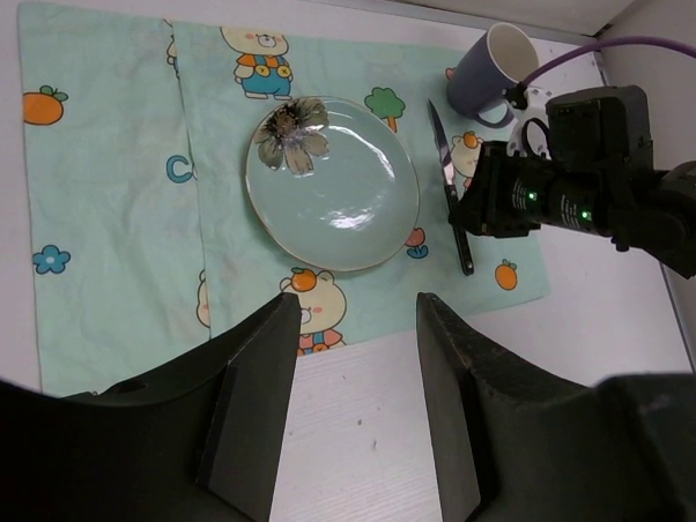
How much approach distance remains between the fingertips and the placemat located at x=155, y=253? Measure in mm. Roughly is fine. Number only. 172
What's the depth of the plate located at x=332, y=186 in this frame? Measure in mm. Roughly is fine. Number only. 495
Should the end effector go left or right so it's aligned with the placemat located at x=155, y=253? left
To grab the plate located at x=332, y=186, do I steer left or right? left
